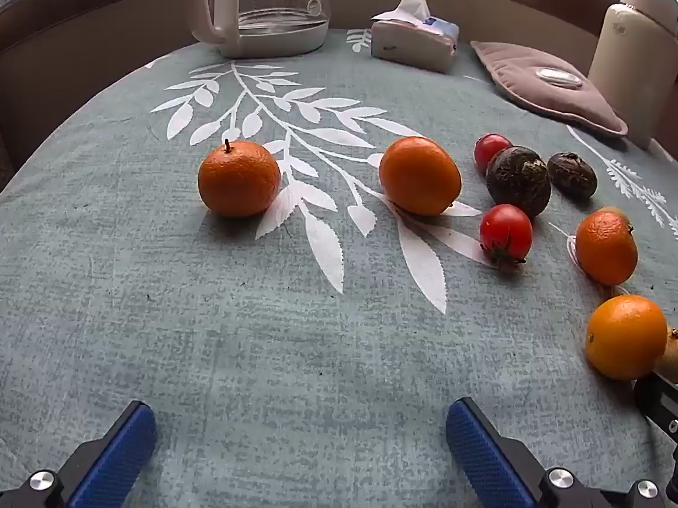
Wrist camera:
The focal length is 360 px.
Trimming a strip off just one side edge, which side, right or left, would you crop to cut out the smaller orange at (x=240, y=178) but keep the small orange at (x=419, y=175)?
left

Which direction, right or left, would the smaller orange at (x=240, y=178) need to go to end up on the other side of the small orange at (x=419, y=175) as seen by the camera?
right

